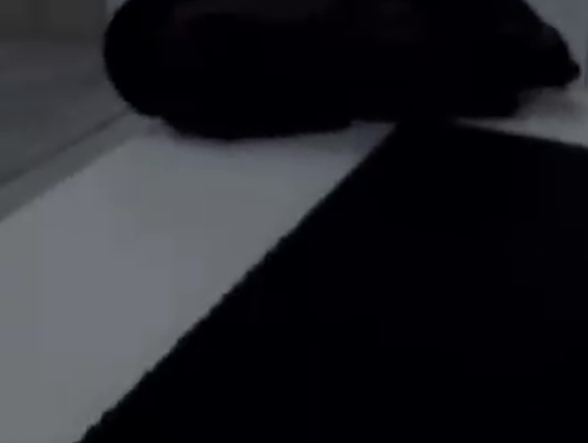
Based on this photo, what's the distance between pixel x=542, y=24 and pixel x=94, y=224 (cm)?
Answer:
49.9 centimeters
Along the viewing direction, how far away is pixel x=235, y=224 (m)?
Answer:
About 0.712 meters.
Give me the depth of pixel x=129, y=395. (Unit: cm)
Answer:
It's roughly 48.7 centimeters from the lens.
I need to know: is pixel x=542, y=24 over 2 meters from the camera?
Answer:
Nope
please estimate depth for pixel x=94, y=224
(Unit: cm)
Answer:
Maybe 71.1 centimeters.
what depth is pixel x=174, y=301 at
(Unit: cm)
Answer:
I'd estimate 60.5 centimeters.
